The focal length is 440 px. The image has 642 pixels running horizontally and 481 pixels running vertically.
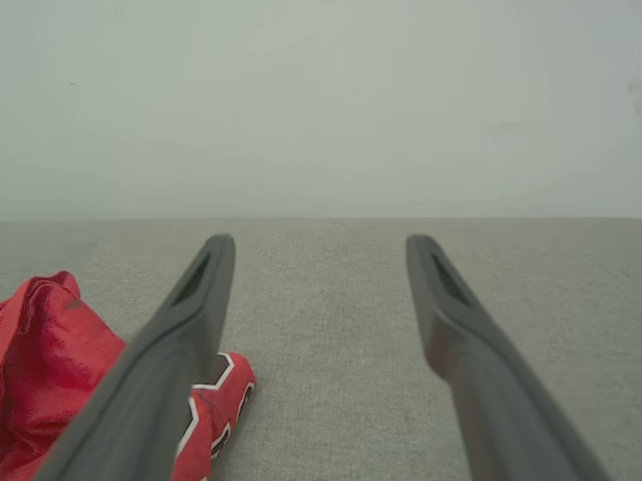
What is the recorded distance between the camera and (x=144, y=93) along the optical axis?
65.2 centimetres

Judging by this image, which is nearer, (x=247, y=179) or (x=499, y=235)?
(x=499, y=235)

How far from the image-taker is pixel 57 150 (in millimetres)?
721

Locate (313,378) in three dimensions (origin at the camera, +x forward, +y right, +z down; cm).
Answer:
(28.3, -0.5, 8.8)

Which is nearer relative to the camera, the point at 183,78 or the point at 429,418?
the point at 429,418

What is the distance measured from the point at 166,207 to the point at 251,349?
0.491 m

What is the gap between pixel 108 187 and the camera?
2.410 feet

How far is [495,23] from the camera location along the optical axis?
54.1 cm

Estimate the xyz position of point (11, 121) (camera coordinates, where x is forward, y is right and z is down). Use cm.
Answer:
(71.3, -52.5, -20.2)

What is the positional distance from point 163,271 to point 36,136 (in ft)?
1.616

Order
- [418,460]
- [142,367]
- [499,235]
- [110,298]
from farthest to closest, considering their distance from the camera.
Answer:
[499,235], [110,298], [418,460], [142,367]

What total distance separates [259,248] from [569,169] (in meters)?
0.454

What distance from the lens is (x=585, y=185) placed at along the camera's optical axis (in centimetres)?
61.2

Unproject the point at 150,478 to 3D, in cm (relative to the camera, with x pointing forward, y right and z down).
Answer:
(6.3, -2.4, 3.4)

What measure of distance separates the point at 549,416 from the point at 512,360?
1.1cm

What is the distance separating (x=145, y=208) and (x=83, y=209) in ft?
0.408

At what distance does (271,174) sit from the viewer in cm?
67.8

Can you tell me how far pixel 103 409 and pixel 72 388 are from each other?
0.193m

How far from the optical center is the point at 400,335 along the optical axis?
12.28 inches

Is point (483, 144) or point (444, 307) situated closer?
point (444, 307)

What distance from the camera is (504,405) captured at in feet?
0.223

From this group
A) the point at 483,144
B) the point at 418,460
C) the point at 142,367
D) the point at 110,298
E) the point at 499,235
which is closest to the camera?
the point at 142,367

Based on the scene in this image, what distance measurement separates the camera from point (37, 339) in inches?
9.10
